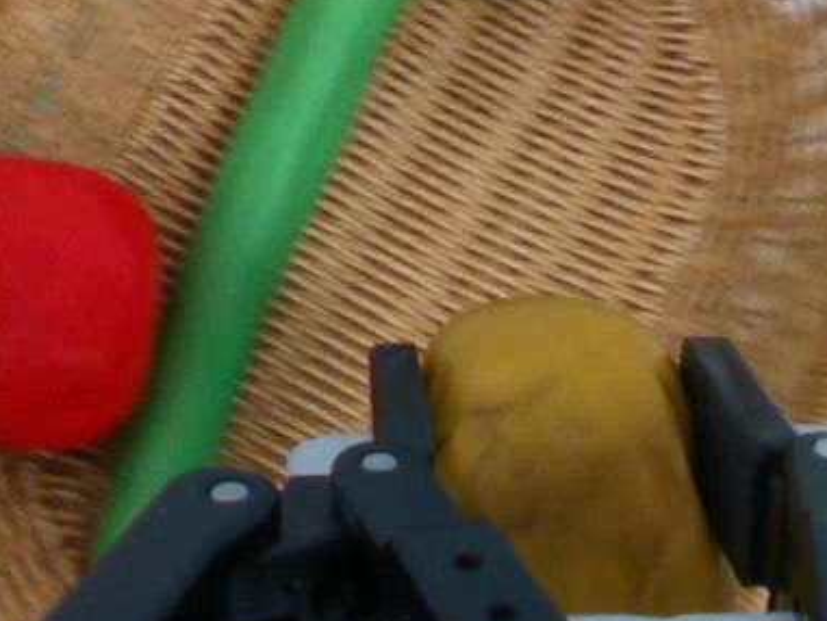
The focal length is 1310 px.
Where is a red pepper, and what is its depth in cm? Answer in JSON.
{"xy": [35, 305], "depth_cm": 32.4}
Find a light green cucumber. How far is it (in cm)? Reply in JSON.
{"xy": [276, 176], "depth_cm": 37.9}
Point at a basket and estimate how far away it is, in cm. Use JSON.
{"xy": [817, 137], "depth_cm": 39.3}
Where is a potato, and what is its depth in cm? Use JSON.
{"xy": [580, 450], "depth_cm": 17.2}
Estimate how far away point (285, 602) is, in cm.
14.2
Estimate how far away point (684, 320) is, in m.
0.398
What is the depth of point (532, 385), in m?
0.180
